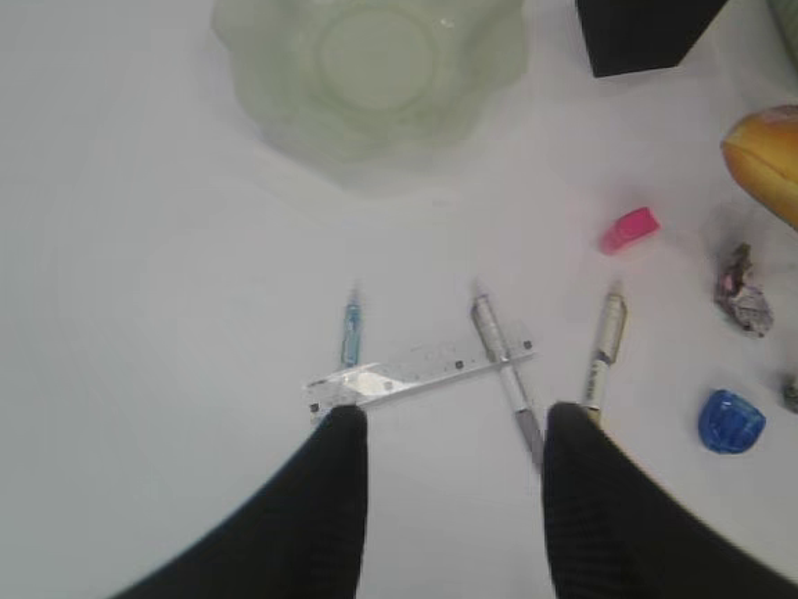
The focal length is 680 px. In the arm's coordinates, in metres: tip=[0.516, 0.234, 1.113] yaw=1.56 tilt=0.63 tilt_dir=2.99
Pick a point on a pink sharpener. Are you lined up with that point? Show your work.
Pink sharpener: at (635, 226)
Where the gripper would land if lowered straight down: (395, 452)
Gap right in the image ~ 0.160 m
Gap up in the image ~ 0.154 m
Image right, in the arm's axes = (cos(yaw), sin(yaw)) = (cos(1.56), sin(1.56)) = (0.011, 1.000)
Image up, in the arm's axes = (-sin(yaw), cos(yaw)) = (-1.000, 0.011)
Move = gap right * image right + gap up * image up = 0.160 * (0.011, 1.000) + 0.154 * (-1.000, 0.011) = (-0.152, 0.162) m
Goal = tip + move = (0.516, 0.234) + (-0.152, 0.162) = (0.364, 0.396) m
Length of the move = sqrt((-0.152)**2 + 0.162**2) = 0.222 m
Lined up (within 0.02 m)? 0.222 >= 0.02, so no
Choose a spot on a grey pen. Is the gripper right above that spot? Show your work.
Grey pen: at (481, 314)
Where the gripper would land if lowered straight down: (395, 452)
Gap right in the image ~ 0.057 m
Gap up in the image ~ 0.094 m
Image right, in the arm's axes = (cos(yaw), sin(yaw)) = (cos(1.56), sin(1.56)) = (0.011, 1.000)
Image up, in the arm's axes = (-sin(yaw), cos(yaw)) = (-1.000, 0.011)
Move = gap right * image right + gap up * image up = 0.057 * (0.011, 1.000) + 0.094 * (-1.000, 0.011) = (-0.093, 0.058) m
Goal = tip + move = (0.516, 0.234) + (-0.093, 0.058) = (0.423, 0.292) m
Length of the move = sqrt((-0.093)**2 + 0.058**2) = 0.110 m
Lined up (within 0.02 m)? 0.110 >= 0.02, so no
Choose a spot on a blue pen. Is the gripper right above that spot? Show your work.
Blue pen: at (352, 311)
Where the gripper would land if lowered straight down: (395, 452)
Gap right in the image ~ -0.033 m
Gap up in the image ~ 0.093 m
Image right, in the arm's axes = (cos(yaw), sin(yaw)) = (cos(1.56), sin(1.56)) = (0.011, 1.000)
Image up, in the arm's axes = (-sin(yaw), cos(yaw)) = (-1.000, 0.011)
Move = gap right * image right + gap up * image up = -0.033 * (0.011, 1.000) + 0.093 * (-1.000, 0.011) = (-0.093, -0.032) m
Goal = tip + move = (0.516, 0.234) + (-0.093, -0.032) = (0.423, 0.202) m
Length of the move = sqrt((-0.093)**2 + (-0.032)**2) = 0.098 m
Lined up (within 0.02 m)? 0.098 >= 0.02, so no
